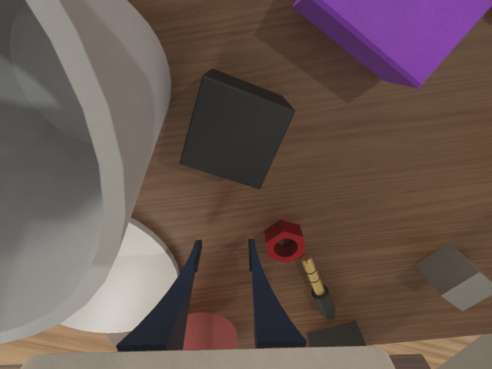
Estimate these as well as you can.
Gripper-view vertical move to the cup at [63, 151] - Up
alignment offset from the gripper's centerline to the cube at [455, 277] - Right by 120 millimeters, down by 16 millimeters
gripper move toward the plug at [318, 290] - Right by 54 millimeters, down by 35 millimeters, back by 1 millimeter
